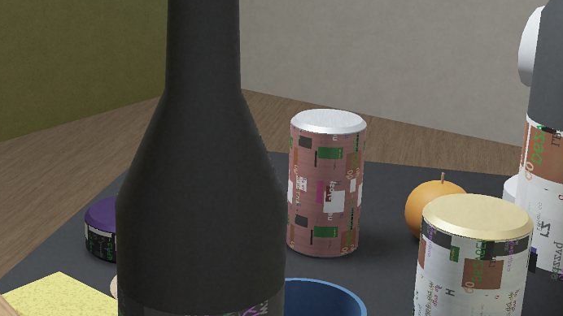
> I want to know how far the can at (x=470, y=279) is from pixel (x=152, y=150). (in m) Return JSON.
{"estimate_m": 0.282}
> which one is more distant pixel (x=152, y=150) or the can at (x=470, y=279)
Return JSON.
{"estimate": "can at (x=470, y=279)"}
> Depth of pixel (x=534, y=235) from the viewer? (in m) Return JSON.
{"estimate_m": 0.636}
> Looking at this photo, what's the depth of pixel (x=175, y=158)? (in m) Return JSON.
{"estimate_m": 0.338}
